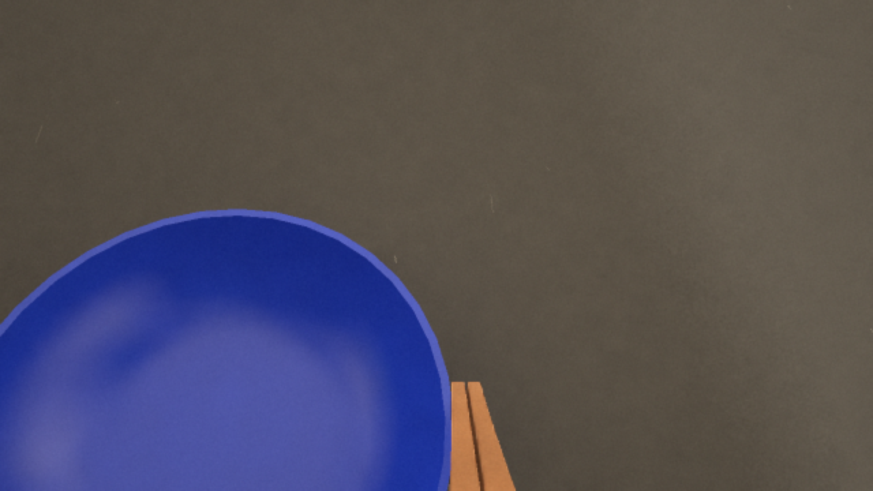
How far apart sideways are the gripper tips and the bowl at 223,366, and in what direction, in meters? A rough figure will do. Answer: left 0.10 meters
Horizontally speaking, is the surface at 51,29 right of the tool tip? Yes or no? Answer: no
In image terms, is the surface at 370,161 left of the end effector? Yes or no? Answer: yes
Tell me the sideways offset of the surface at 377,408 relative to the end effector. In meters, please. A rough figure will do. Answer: left 0.03 meters
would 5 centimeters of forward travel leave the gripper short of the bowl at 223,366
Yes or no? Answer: yes
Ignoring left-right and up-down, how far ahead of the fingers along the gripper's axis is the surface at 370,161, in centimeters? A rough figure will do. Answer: 14 centimeters
